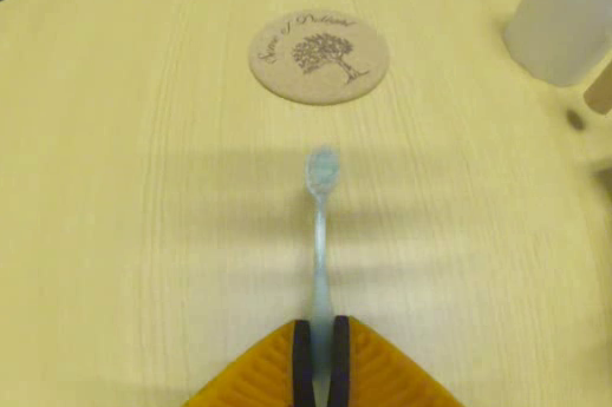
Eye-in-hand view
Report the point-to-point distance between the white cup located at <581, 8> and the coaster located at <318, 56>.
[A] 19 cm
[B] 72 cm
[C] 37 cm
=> A
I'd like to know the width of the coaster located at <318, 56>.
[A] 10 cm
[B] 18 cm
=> A
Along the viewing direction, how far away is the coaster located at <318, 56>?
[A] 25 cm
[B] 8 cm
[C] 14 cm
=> A
